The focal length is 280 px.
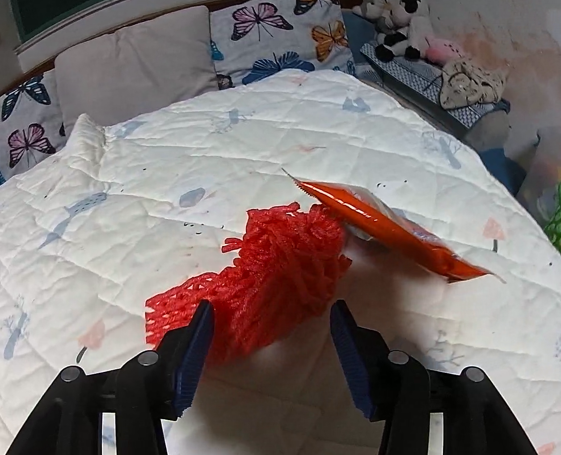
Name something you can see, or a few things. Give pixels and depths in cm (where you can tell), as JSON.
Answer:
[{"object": "red foam net", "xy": [271, 277]}, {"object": "orange snack wrapper", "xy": [386, 232], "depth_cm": 11.1}, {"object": "grey pillow", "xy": [136, 66], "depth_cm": 69.7}, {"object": "white quilted bed", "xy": [136, 200], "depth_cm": 21.5}]

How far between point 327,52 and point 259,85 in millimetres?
733

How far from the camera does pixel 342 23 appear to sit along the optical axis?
882mm

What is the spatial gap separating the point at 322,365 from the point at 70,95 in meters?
1.059

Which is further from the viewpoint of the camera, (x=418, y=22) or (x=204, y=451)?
(x=418, y=22)

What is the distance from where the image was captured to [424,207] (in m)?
0.197

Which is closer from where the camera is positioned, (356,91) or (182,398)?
(182,398)

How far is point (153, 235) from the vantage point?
0.189 meters

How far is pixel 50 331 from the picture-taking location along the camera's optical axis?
0.449ft

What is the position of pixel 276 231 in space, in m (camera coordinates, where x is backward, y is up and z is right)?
(-0.124, -0.002, -0.002)

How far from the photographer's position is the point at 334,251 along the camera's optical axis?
124mm

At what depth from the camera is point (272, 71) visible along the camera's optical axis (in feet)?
2.820

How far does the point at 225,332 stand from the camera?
0.117 meters

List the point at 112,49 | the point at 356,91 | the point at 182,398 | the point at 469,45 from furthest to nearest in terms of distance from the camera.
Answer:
the point at 469,45, the point at 112,49, the point at 356,91, the point at 182,398

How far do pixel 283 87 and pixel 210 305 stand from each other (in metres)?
0.335

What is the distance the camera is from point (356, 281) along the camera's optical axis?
0.526 ft

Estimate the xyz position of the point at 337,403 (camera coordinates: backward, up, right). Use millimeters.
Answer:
(-115, -88, 29)

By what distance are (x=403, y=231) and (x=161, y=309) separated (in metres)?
0.121
